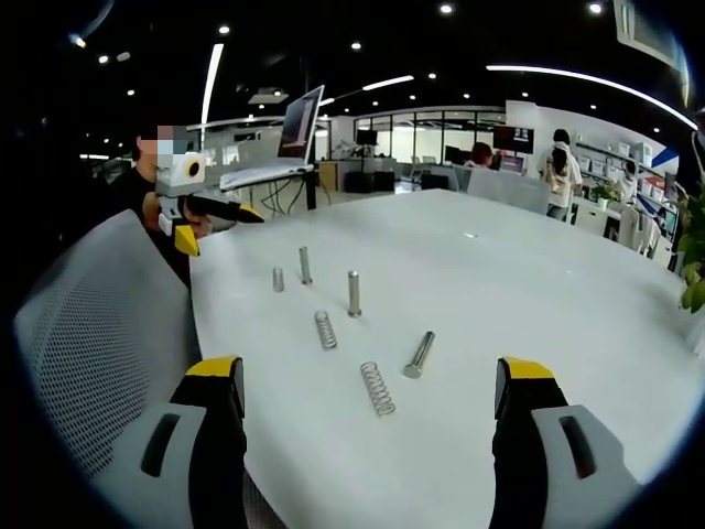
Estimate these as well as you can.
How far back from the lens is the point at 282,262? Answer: 16.4 in.
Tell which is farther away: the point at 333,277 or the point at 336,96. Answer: The point at 336,96 is the farther one.
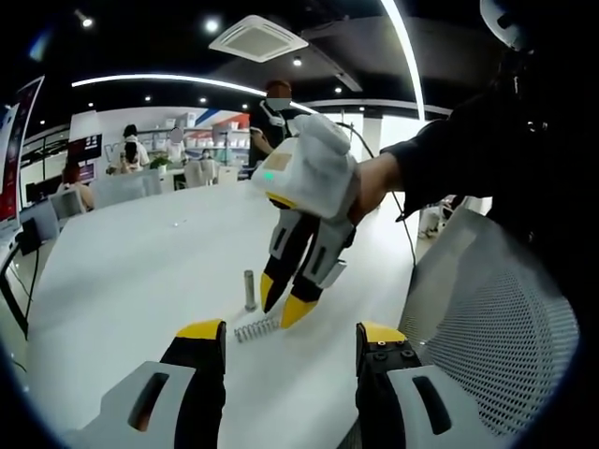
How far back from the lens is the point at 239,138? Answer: 169.8 in.
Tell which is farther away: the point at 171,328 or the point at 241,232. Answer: The point at 241,232 is the farther one.
